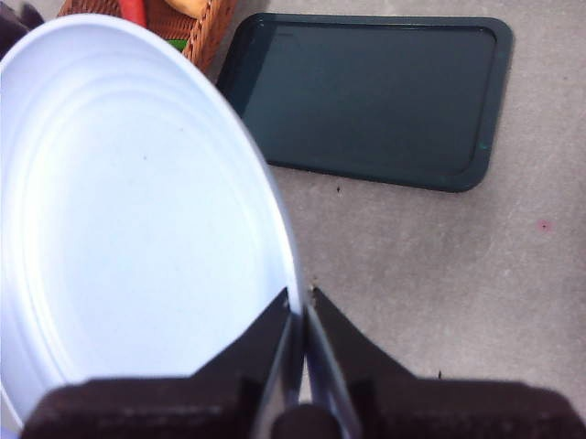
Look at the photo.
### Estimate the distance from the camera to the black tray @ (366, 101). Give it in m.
~0.374 meters

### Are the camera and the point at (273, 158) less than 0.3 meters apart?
nope

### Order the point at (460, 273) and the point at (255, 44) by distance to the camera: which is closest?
the point at (460, 273)

